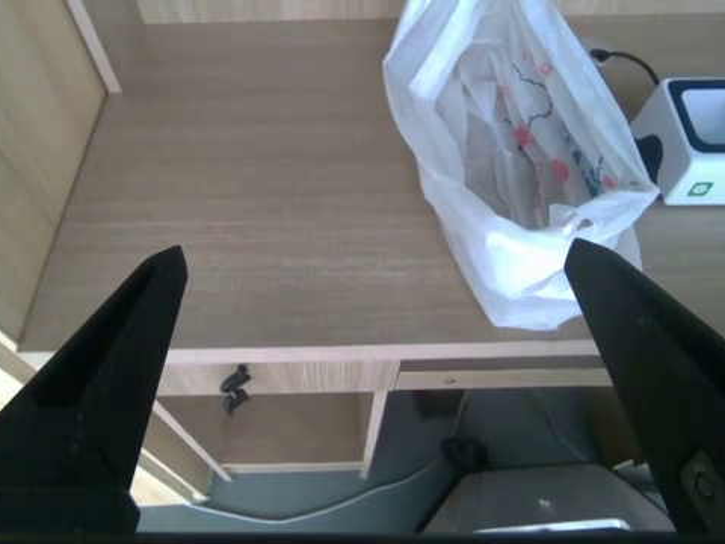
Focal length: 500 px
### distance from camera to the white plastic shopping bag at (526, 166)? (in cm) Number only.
51.8

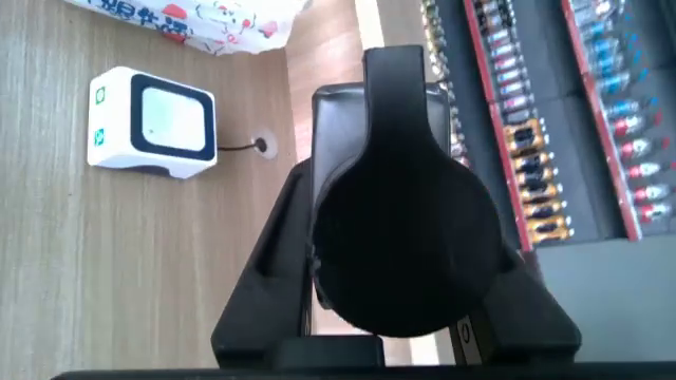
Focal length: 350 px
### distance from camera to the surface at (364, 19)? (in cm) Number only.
38.5

